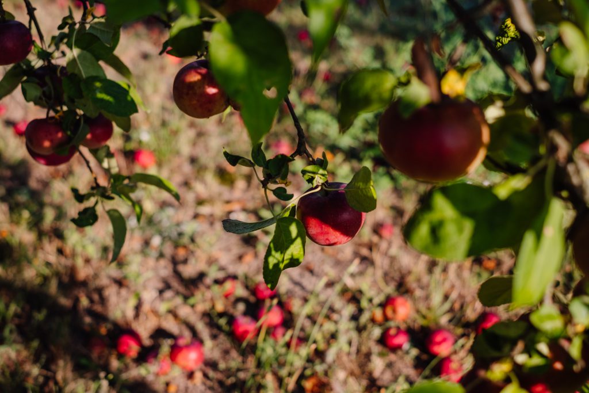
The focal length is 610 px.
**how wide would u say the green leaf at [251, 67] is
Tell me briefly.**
5 centimeters

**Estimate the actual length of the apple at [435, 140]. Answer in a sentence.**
I make the apple at [435, 140] about 7 centimeters.

